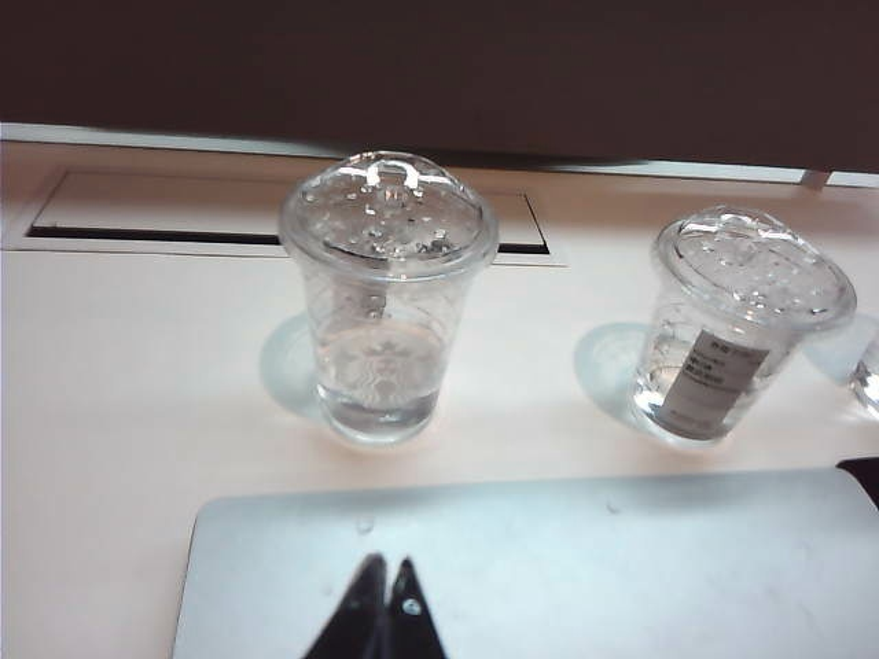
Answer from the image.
**Taking error as where the robot ended minus where it should be, in image x increasing rightward: if it should be at the laptop lid but ended at the cup, is the error positive or negative?
[A] negative [B] positive**
[A]

**Relative to the laptop lid, is a rightward gripper move in the camera view a move toward or away from it?
[A] away from [B] toward**
[B]

